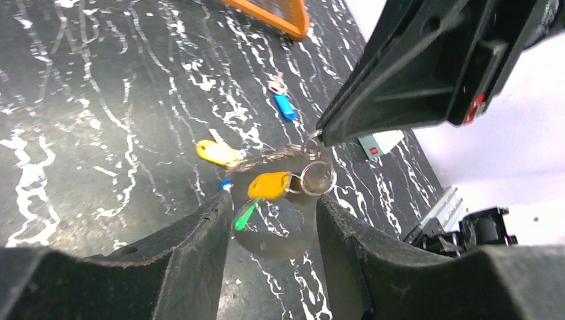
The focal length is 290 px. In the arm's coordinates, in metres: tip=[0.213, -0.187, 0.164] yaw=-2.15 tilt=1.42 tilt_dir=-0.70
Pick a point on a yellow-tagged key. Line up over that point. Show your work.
Yellow-tagged key: at (212, 151)
Where the gripper would land: (167, 247)
Error right in the image ≈ 0.029 m
Error up in the image ≈ 0.109 m
Image right, in the arm's axes = (cos(yaw), sin(yaw)) = (cos(-2.15), sin(-2.15)) = (-0.547, -0.837)
Image up, in the arm's axes = (-sin(yaw), cos(yaw)) = (0.837, -0.547)
Move = error right × image right + error up × image up = 0.029 × (-0.547, -0.837) + 0.109 × (0.837, -0.547) = (0.075, -0.084) m
Goal = tip + move = (0.213, -0.187) + (0.075, -0.084) = (0.288, -0.271) m
Distance to move = √(0.075² + (-0.084)²) = 0.113 m
Already lined up (within 0.02 m)? 0.113 ≥ 0.02, so no
